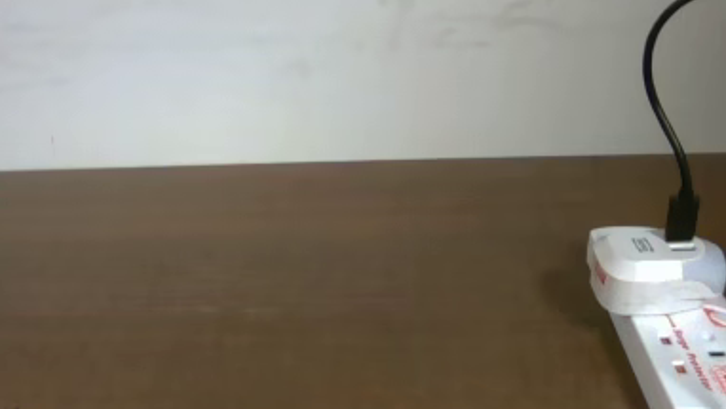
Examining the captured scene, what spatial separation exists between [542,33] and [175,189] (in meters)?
0.37

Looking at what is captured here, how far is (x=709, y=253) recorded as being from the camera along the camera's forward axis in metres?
0.34

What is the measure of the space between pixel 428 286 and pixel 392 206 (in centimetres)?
12.4

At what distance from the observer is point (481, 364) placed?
35.6cm

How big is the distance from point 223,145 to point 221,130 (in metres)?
0.02

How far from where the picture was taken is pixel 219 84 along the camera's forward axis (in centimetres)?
60.3

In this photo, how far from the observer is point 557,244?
0.47 metres

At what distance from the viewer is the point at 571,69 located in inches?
22.73

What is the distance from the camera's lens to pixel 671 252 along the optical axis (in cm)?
34.4

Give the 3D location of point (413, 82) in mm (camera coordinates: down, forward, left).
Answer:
(-116, 592, -48)

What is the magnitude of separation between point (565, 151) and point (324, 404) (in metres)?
0.39

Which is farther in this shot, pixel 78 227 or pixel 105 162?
pixel 105 162

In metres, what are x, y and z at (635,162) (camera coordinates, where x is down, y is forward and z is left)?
(-0.040, 0.593, -0.264)

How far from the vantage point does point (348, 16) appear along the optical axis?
0.57m

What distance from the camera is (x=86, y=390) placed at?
35.3 centimetres

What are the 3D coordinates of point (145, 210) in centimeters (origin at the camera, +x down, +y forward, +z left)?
(0.5, 55.9, 19.6)

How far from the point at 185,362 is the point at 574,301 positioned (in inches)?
9.92

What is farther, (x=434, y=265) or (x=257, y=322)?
(x=434, y=265)

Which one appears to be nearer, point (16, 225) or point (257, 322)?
point (257, 322)

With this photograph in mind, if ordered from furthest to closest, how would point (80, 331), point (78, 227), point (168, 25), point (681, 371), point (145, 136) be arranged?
point (145, 136)
point (168, 25)
point (78, 227)
point (80, 331)
point (681, 371)

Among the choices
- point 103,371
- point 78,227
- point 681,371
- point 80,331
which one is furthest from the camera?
point 78,227

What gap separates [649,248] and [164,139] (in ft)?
1.55

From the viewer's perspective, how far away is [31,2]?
57.7 centimetres
